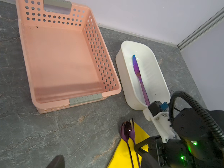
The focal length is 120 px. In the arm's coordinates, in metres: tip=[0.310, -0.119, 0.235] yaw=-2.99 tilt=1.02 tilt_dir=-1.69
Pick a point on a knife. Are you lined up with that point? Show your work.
Knife: pixel (139, 77)
Spot straight below the gripper: (59, 164)
Error right in the picture ~ 0.263 m
Error up in the picture ~ 0.283 m
Picture right, in the arm's axes = (cos(yaw), sin(yaw)) = (cos(-2.99), sin(-2.99)) = (-0.989, -0.151)
Picture up, in the arm's axes = (-sin(yaw), cos(yaw)) = (0.151, -0.989)
Move = error right * picture right + error up * picture up = 0.263 * (-0.989, -0.151) + 0.283 * (0.151, -0.989) = (-0.217, -0.320) m
Goal = tip + move = (0.310, -0.119) + (-0.217, -0.320) = (0.093, -0.439) m
Length of the move = sqrt((-0.217)**2 + (-0.320)**2) = 0.387 m
Lined up (within 0.02 m)? 0.387 >= 0.02, so no
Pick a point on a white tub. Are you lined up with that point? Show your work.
White tub: pixel (123, 77)
Spot straight below the gripper: (59, 164)
Error right in the picture ~ 0.171 m
Error up in the picture ~ 0.243 m
Picture right, in the arm's axes = (cos(yaw), sin(yaw)) = (cos(-2.99), sin(-2.99)) = (-0.989, -0.151)
Picture up, in the arm's axes = (-sin(yaw), cos(yaw)) = (0.151, -0.989)
Move = error right * picture right + error up * picture up = 0.171 * (-0.989, -0.151) + 0.243 * (0.151, -0.989) = (-0.132, -0.266) m
Goal = tip + move = (0.310, -0.119) + (-0.132, -0.266) = (0.178, -0.385) m
Length of the move = sqrt((-0.132)**2 + (-0.266)**2) = 0.297 m
Lined up (within 0.02 m)? 0.297 >= 0.02, so no
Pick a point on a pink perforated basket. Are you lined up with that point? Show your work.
Pink perforated basket: pixel (64, 62)
Spot straight below the gripper: (59, 164)
Error right in the picture ~ -0.025 m, after correcting for the viewing angle (in raw pixels, the point is right of the landing spot)
Error up in the picture ~ 0.259 m
Picture right, in the arm's axes = (cos(yaw), sin(yaw)) = (cos(-2.99), sin(-2.99)) = (-0.989, -0.151)
Picture up, in the arm's axes = (-sin(yaw), cos(yaw)) = (0.151, -0.989)
Move = error right * picture right + error up * picture up = -0.025 * (-0.989, -0.151) + 0.259 * (0.151, -0.989) = (0.064, -0.252) m
Goal = tip + move = (0.310, -0.119) + (0.064, -0.252) = (0.374, -0.371) m
Length of the move = sqrt(0.064**2 + (-0.252)**2) = 0.260 m
Lined up (within 0.02 m)? 0.260 >= 0.02, so no
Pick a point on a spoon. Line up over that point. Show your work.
Spoon: pixel (125, 131)
Spot straight below the gripper: (59, 164)
Error right in the picture ~ 0.175 m
Error up in the picture ~ 0.078 m
Picture right, in the arm's axes = (cos(yaw), sin(yaw)) = (cos(-2.99), sin(-2.99)) = (-0.989, -0.151)
Picture up, in the arm's axes = (-sin(yaw), cos(yaw)) = (0.151, -0.989)
Move = error right * picture right + error up * picture up = 0.175 * (-0.989, -0.151) + 0.078 * (0.151, -0.989) = (-0.161, -0.104) m
Goal = tip + move = (0.310, -0.119) + (-0.161, -0.104) = (0.149, -0.223) m
Length of the move = sqrt((-0.161)**2 + (-0.104)**2) = 0.192 m
Already lined up (within 0.02 m)? 0.192 >= 0.02, so no
